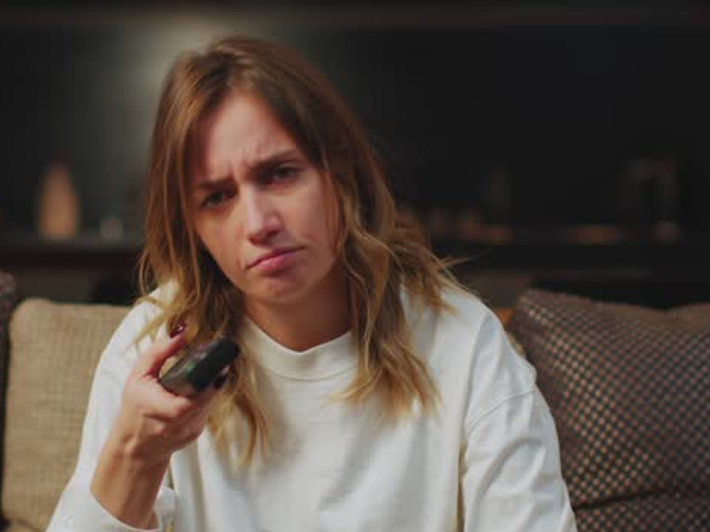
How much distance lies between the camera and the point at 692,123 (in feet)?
15.3

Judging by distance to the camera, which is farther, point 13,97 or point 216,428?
point 13,97

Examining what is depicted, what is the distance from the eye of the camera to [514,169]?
4.71 metres

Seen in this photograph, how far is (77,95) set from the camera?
460cm

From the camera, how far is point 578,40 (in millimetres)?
4693

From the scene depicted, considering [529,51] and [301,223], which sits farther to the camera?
[529,51]

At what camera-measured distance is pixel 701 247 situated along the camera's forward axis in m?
3.86

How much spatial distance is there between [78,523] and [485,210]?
3741mm

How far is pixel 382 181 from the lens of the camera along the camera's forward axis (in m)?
1.29

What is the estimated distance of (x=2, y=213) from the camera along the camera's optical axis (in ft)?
14.9

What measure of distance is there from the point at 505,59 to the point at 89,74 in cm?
176

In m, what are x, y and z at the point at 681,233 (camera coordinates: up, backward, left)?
(0.12, -4.20, -1.22)

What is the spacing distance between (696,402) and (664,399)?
0.04 metres

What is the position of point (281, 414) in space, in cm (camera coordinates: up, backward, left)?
(-17, -126, 8)

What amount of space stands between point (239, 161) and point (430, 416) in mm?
358

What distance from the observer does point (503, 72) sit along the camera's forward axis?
4.69 metres

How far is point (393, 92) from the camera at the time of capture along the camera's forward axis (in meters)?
4.65

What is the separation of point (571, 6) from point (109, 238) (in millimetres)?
2166

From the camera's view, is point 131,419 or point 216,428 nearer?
point 131,419

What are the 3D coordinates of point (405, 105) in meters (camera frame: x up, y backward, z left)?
(0.68, -4.67, -0.21)

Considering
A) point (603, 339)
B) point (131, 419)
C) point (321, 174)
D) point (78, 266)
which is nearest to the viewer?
point (131, 419)

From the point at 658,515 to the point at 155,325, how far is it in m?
0.68

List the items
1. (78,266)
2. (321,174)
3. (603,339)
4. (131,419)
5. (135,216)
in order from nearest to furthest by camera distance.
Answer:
(131,419) → (321,174) → (603,339) → (78,266) → (135,216)
